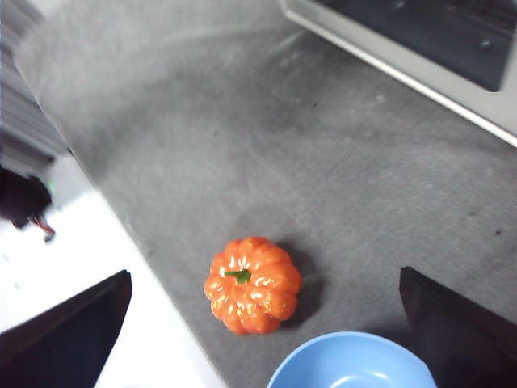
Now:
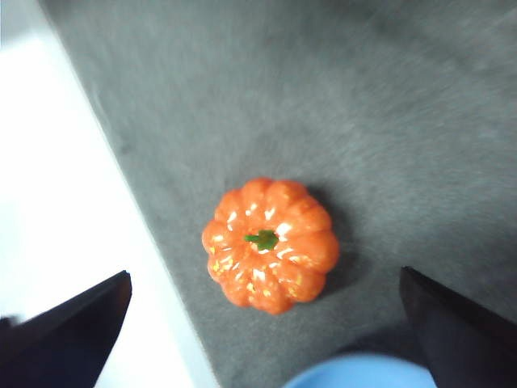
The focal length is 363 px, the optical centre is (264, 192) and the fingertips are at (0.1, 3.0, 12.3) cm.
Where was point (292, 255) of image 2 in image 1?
[261, 281]
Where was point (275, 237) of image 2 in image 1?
[248, 271]
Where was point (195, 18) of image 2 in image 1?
[185, 157]
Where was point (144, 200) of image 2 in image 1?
[168, 285]
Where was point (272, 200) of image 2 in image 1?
[243, 249]
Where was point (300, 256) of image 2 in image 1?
[266, 280]
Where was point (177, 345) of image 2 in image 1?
out of view
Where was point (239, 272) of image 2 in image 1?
[230, 303]
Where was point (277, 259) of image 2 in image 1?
[252, 287]
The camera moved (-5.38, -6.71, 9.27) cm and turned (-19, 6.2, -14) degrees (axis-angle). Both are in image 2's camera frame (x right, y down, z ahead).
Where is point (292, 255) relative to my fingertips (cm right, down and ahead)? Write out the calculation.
In image 1: (261, 281)
Lens distortion: small
With the camera's turn undone = (261, 281) rotated by (19, -6.2, 14) degrees = (216, 152)
Disparity in y = 152 - 255 = -103 px
Pixels from centre = 152 - 192 = -40 px
Depth = (focal length * move down - pixels from centre * move ahead) / disparity = (363 * (-6.71) - (-40) * 9.27) / (-103) = (-2435.73 - (-370.8)) / (-103) = -2064.93 / (-103) = 20.0 cm
Right of the camera = (x - centre x) * depth / focal length = (292 - 264) * 20.0 / 363 = 1.5 cm
Down from the camera = (y - centre y) * depth / focal length = (255 - 192) * 20.0 / 363 = 3.5 cm
From the fingertips = (right, down, depth) - fingertips = (1.5, 3.5, 20.0) - (0.1, 3.0, 12.3) = (1.4, 0.5, 7.7) cm
Would the fingertips close on that exact spot? no
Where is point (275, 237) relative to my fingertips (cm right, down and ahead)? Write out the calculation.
In image 1: (248, 271)
Lens distortion: small
With the camera's turn undone = (248, 271) rotated by (19, -6.2, 14) degrees = (205, 139)
Disparity in y = 139 - 237 = -98 px
Pixels from centre = 139 - 192 = -53 px
Depth = (focal length * move down - pixels from centre * move ahead) / disparity = (363 * (-6.71) - (-53) * 9.27) / (-98) = (-2435.73 - (-491.31)) / (-98) = -1944.42 / (-98) = 19.8 cm
Right of the camera = (x - centre x) * depth / focal length = (275 - 264) * 19.8 / 363 = 0.6 cm
Down from the camera = (y - centre y) * depth / focal length = (237 - 192) * 19.8 / 363 = 2.5 cm
From the fingertips = (right, down, depth) - fingertips = (0.6, 2.5, 19.8) - (0.1, 3.0, 12.3) = (0.5, -0.5, 7.5) cm
Would the fingertips close on that exact spot? no
